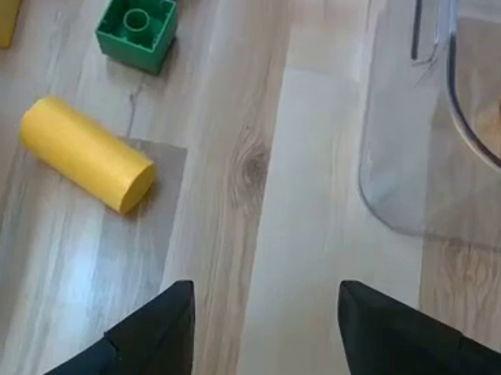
1. What's the along-axis gap between the gripper tips and the yellow cylinder?
Still 10.9 centimetres.
2. Looking at the image, does the yellow cylinder sit to the right of the end effector? Answer yes or no.
no
